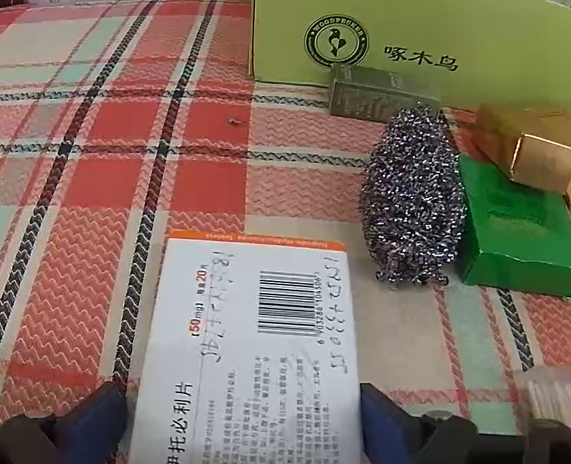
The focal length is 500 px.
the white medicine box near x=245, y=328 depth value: 14.4 centimeters
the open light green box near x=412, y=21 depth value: 25.0 centimeters
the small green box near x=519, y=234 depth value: 19.7 centimeters
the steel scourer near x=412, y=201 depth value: 18.4 centimeters
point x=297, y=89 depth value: 28.2 centimeters
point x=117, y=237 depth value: 19.5 centimeters
